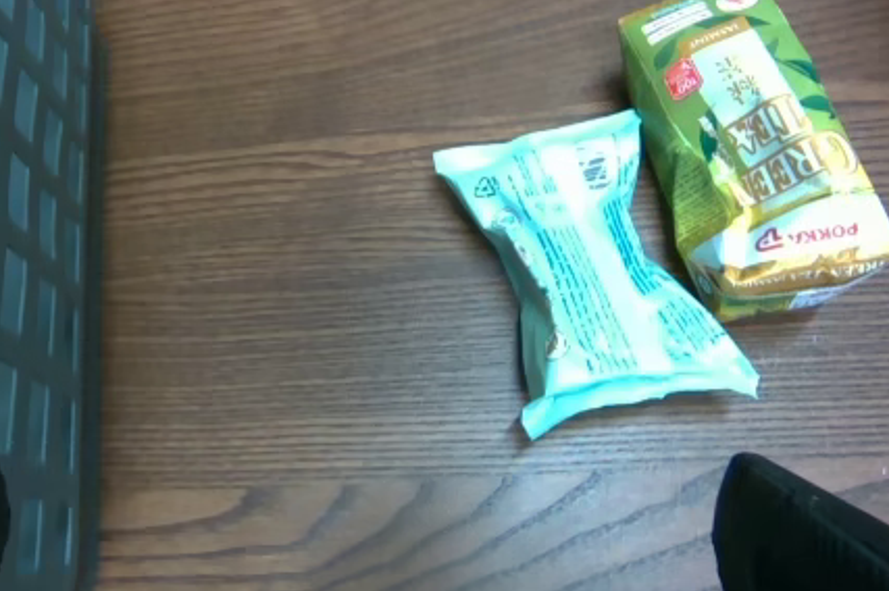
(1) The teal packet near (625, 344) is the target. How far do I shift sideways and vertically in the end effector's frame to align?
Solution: Right by 9.8 cm, down by 6.2 cm
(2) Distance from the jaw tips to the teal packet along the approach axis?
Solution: 12.8 cm
